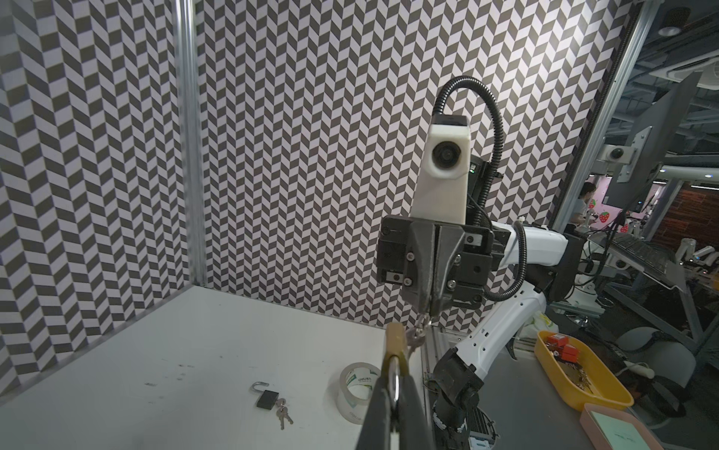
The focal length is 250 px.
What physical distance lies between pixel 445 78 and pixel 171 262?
86.6 cm

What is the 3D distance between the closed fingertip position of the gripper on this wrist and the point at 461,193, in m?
0.163

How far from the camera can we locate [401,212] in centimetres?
73.5

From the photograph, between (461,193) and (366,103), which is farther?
(366,103)

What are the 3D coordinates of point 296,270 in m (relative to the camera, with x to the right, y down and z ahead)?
(-0.293, 0.073, 0.804)

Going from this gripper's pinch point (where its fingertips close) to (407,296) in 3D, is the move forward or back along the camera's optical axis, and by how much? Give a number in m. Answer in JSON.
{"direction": "forward", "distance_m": 0.127}

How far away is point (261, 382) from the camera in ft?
1.703

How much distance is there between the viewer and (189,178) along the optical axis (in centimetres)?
69.0

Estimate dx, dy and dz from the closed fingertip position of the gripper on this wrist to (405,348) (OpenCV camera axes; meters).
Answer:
(0.008, -0.012, 0.010)

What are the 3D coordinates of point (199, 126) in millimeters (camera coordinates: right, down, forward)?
(-506, -302, 673)

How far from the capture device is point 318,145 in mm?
683

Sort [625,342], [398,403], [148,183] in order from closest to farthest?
[398,403]
[148,183]
[625,342]

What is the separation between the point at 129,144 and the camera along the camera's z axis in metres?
0.536

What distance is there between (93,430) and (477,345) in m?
0.644

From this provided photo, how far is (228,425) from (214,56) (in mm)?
771

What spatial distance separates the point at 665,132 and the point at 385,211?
2.014 feet

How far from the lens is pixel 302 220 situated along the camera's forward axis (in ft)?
2.466

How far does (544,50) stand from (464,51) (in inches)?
7.25

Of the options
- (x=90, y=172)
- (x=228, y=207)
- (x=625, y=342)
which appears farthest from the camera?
(x=625, y=342)

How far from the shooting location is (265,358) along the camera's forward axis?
57.5 cm

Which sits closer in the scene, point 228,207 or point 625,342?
point 228,207

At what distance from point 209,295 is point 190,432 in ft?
1.285

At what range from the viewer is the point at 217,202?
740mm

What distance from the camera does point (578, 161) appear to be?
64.9 cm

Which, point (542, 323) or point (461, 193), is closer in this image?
point (461, 193)

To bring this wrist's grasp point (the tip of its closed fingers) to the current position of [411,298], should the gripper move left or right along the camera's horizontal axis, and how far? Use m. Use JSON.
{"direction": "right", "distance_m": 0.021}

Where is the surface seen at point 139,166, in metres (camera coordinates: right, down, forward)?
(-0.560, -0.170, 0.565)
